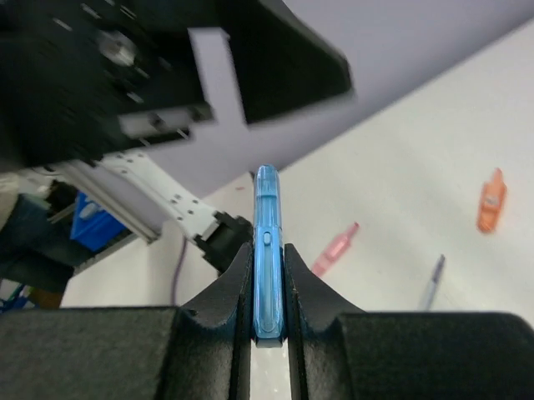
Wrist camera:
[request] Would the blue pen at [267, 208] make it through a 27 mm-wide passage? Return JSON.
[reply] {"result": true}
